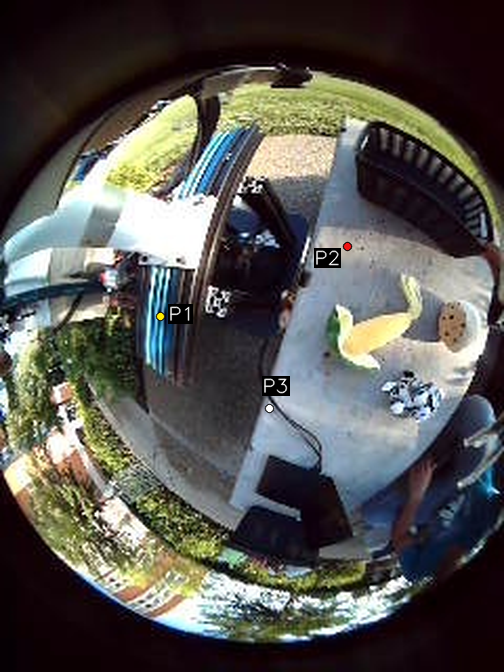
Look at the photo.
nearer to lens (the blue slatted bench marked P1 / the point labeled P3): blue slatted bench marked P1
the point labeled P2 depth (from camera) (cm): 30.1
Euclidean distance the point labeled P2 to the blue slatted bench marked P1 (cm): 43.4
